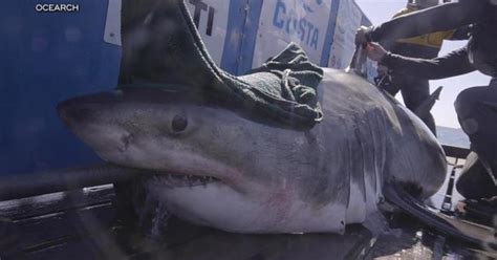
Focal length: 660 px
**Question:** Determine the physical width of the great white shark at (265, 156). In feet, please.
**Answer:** 3.0

